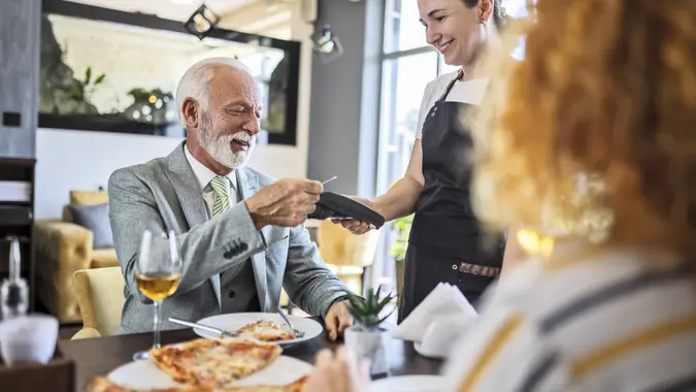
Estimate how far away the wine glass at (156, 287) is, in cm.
127.1
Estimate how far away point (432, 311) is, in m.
1.28
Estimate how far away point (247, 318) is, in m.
1.49
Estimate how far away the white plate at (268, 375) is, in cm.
110.4
